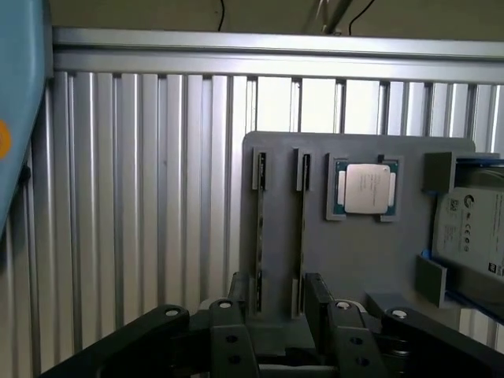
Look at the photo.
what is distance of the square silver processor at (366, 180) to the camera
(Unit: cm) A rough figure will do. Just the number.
26
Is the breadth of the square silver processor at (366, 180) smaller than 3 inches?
yes
